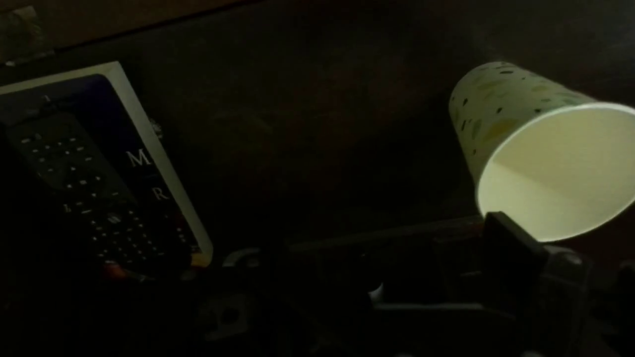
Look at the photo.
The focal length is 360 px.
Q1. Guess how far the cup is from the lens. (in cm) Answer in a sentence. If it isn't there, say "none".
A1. I'd say 23.9 centimetres.

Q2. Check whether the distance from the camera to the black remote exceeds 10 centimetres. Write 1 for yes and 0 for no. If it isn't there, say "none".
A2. 1

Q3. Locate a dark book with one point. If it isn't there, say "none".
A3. x=106, y=104

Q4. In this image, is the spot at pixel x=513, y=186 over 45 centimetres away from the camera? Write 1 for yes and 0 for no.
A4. 0

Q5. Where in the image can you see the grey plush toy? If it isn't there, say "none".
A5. none

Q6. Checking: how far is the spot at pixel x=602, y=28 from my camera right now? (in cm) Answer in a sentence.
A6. The spot at pixel x=602, y=28 sits about 25.3 centimetres away.

